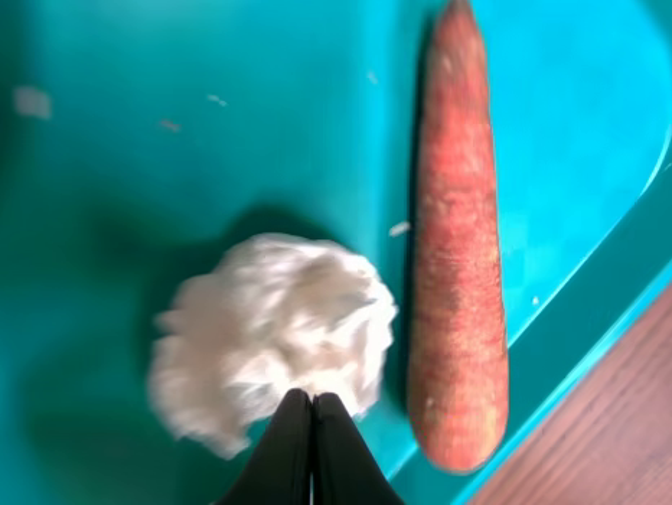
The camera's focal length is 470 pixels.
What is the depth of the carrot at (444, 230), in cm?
11.2
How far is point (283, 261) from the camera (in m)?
0.115
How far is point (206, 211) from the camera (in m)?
0.117
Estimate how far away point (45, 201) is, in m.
0.108
